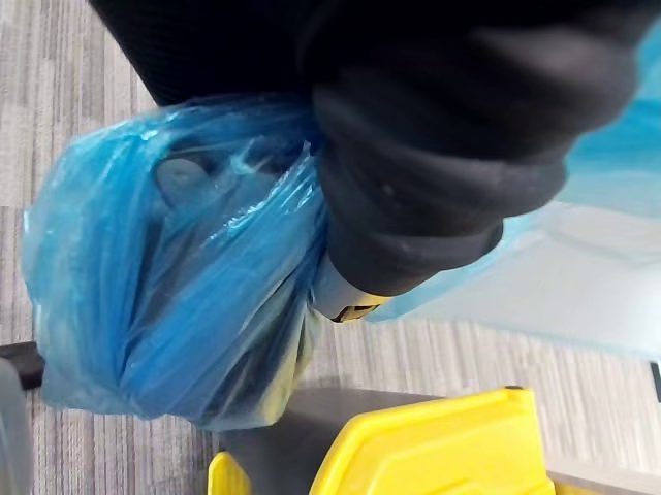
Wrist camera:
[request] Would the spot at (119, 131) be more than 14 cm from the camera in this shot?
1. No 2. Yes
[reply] 1
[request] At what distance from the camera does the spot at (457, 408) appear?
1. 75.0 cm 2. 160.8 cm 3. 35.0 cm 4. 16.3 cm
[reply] 3
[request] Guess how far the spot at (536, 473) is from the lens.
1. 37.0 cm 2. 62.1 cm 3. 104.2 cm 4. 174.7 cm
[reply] 1
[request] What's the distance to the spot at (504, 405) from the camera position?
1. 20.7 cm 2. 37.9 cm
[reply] 2
